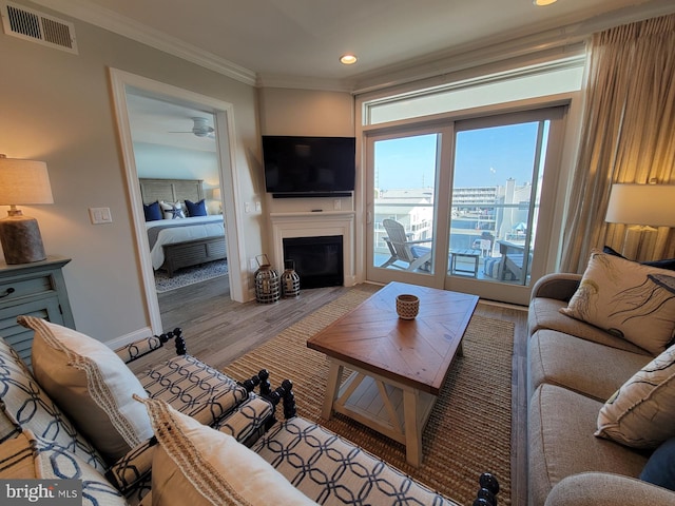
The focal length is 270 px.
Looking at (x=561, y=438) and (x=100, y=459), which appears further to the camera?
(x=561, y=438)

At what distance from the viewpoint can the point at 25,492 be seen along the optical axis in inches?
15.5

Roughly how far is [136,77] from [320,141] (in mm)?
1844

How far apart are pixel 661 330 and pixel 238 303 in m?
3.47

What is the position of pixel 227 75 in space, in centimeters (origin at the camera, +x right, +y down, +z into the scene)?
(-119, -191, 296)

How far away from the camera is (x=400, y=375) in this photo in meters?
1.26

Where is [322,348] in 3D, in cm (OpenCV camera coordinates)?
(-8, 52, 149)

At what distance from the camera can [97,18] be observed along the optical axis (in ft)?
6.63

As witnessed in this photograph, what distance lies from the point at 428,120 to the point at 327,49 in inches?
51.7

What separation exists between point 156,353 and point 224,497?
2.38m

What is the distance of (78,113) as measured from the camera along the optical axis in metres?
2.01

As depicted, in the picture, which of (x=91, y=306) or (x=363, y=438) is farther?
(x=91, y=306)

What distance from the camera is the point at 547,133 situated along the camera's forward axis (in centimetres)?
265

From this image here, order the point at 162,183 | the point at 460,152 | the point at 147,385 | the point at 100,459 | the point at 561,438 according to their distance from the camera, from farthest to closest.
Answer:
1. the point at 162,183
2. the point at 460,152
3. the point at 147,385
4. the point at 561,438
5. the point at 100,459

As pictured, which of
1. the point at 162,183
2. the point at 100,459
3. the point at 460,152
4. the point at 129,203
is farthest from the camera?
the point at 162,183

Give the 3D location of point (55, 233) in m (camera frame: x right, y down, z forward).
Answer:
(-2.02, -0.14, 1.97)

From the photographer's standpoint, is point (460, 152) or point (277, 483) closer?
point (277, 483)

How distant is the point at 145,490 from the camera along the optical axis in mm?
741

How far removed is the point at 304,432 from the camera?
3.28 ft

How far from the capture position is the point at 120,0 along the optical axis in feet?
6.35

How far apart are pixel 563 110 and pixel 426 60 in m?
1.41

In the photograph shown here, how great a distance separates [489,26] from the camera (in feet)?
7.82

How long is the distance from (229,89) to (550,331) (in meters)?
3.58
